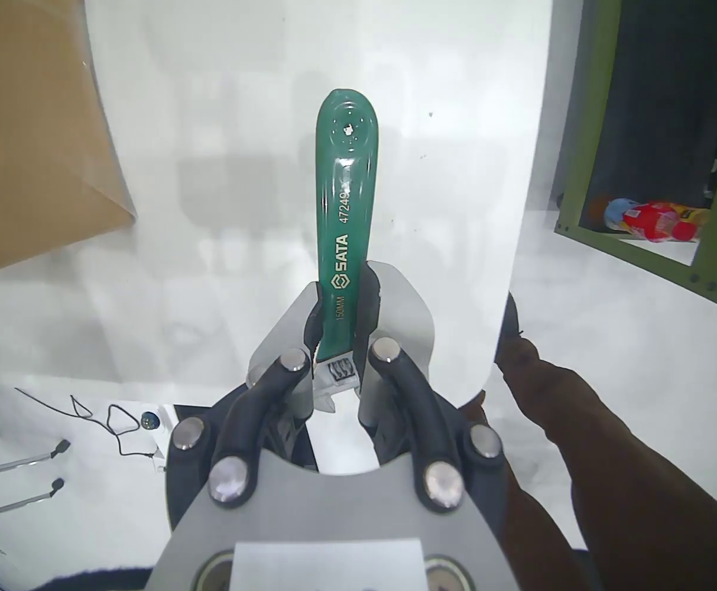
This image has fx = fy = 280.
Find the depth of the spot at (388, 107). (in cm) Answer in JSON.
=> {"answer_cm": 14.1}
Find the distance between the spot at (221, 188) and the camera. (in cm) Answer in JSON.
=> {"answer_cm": 16.2}
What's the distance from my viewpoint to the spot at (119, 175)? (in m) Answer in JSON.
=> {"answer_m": 0.160}
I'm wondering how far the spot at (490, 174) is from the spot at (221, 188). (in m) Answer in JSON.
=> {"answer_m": 0.154}
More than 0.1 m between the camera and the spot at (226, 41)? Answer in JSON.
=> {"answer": true}
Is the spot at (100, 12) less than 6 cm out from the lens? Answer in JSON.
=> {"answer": false}
